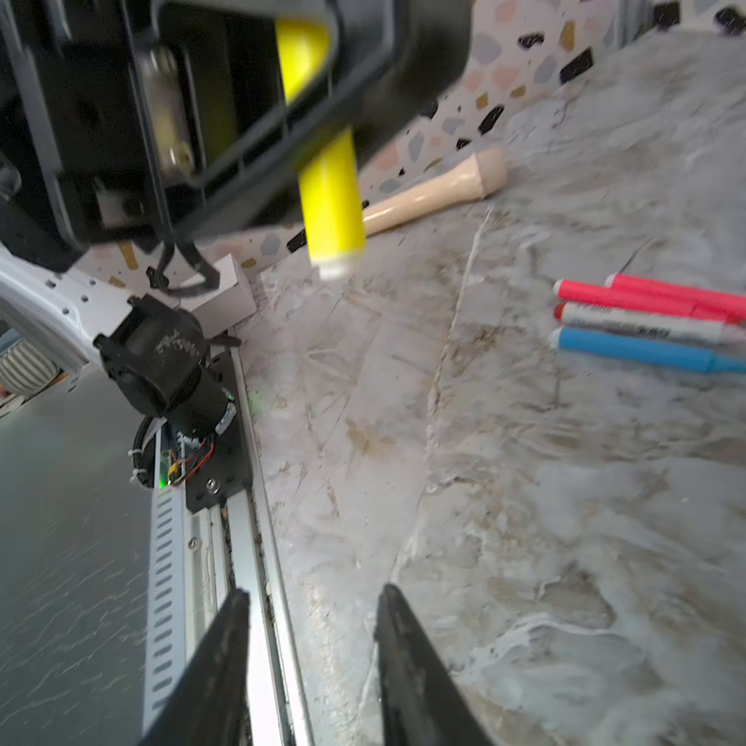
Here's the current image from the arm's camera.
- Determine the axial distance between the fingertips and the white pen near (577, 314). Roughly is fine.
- 27 centimeters
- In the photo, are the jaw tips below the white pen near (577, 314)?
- yes
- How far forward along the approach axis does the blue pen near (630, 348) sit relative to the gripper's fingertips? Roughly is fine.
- 22 centimeters
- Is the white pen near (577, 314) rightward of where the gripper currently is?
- yes
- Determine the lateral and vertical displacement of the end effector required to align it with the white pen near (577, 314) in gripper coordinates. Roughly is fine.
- 22 centimeters right and 3 centimeters down
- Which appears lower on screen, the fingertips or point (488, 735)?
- point (488, 735)
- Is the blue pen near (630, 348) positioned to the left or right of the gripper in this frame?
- right
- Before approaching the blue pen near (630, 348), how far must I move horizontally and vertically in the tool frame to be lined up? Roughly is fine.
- 23 centimeters right and 4 centimeters down
